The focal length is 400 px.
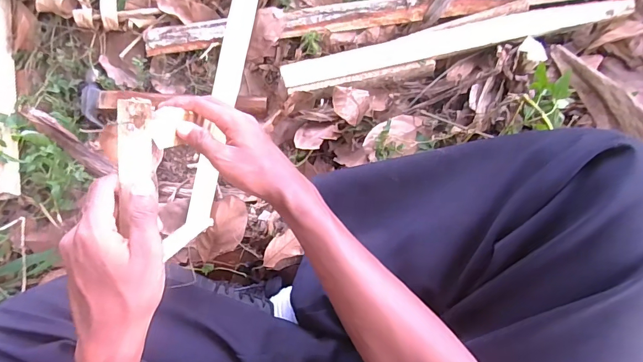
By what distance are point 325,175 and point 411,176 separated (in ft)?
0.392

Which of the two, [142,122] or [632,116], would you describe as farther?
[632,116]

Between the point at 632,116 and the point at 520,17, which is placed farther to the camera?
the point at 520,17

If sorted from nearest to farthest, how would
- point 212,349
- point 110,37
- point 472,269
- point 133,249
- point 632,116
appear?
point 133,249 → point 472,269 → point 212,349 → point 632,116 → point 110,37

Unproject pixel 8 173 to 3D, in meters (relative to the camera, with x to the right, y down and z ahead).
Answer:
(-0.446, -0.010, 0.560)

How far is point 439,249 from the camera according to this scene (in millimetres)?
379

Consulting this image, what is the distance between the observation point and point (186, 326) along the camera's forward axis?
40.7 centimetres

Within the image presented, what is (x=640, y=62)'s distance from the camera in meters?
0.514

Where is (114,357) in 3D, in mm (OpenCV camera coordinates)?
(-150, 127, 287)

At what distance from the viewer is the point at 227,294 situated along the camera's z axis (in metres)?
0.519

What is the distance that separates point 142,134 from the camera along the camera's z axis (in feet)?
1.050

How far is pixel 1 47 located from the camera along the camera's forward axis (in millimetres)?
591

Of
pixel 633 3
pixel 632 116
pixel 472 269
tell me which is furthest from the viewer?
pixel 633 3

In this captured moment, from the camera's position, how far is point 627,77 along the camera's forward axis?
523 mm

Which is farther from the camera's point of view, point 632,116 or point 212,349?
point 632,116

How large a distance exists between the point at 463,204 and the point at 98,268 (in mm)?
314

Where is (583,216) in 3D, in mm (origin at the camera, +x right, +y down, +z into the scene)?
(197, 27, 302)

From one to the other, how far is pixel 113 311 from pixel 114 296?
0.011 meters

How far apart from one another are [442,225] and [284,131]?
0.282m

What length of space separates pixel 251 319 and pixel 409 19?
1.485ft

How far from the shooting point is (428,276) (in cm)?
37.7

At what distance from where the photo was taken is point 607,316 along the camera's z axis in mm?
297

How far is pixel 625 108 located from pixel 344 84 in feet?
1.107
